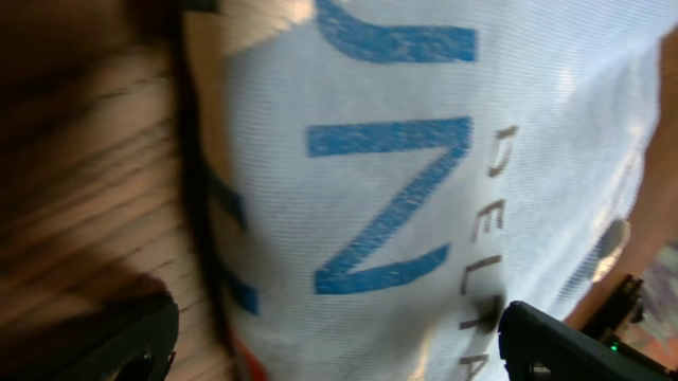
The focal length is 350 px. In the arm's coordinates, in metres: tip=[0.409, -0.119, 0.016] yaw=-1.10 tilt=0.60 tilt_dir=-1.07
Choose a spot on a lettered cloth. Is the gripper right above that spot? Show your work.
Lettered cloth: pixel (424, 158)
Where the gripper would land: (336, 313)
Offset right in the image: about 0.004 m
Offset up in the image: about 0.051 m
Image right, in the arm's axes = (cos(yaw), sin(yaw)) = (cos(-1.10), sin(-1.10)) = (0.454, -0.891)
Image up, in the arm's axes = (-sin(yaw), cos(yaw)) = (0.891, 0.454)
Move = offset right * image right + offset up * image up = 0.004 * (0.454, -0.891) + 0.051 * (0.891, 0.454) = (0.047, 0.020) m
New position = tip + move = (0.409, -0.119) + (0.047, 0.020) = (0.456, -0.099) m
Distance to move = sqrt(0.047^2 + 0.020^2) = 0.051 m
Lined up (within 0.02 m)? 0.051 >= 0.02, so no
